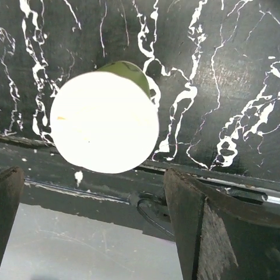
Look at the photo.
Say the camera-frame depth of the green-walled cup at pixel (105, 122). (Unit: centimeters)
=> That's 19.3 centimeters.
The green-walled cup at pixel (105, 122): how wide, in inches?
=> About 3.4 inches.
